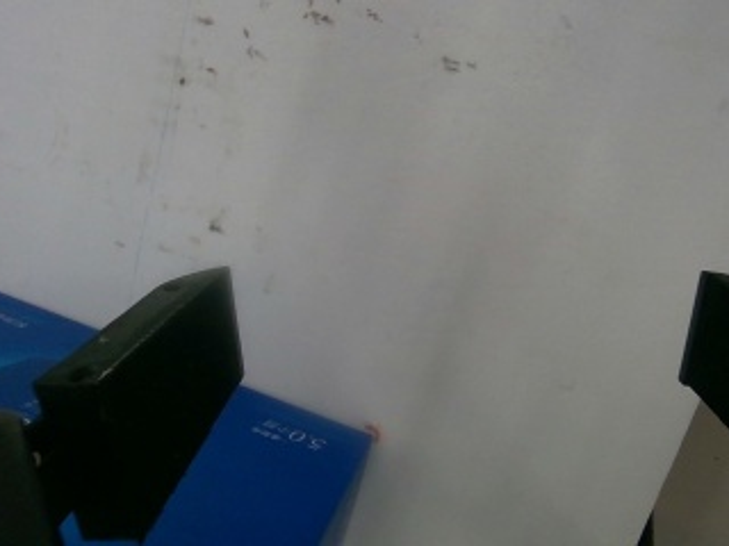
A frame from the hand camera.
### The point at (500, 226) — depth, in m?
roughly 0.233 m

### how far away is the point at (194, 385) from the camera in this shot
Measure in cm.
roughly 8.7 cm

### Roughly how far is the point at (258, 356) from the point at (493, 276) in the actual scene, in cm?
roughly 13.1 cm

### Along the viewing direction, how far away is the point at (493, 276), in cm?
roughly 23.7 cm

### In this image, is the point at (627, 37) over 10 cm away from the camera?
yes

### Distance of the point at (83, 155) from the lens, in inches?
roughly 11.1 in

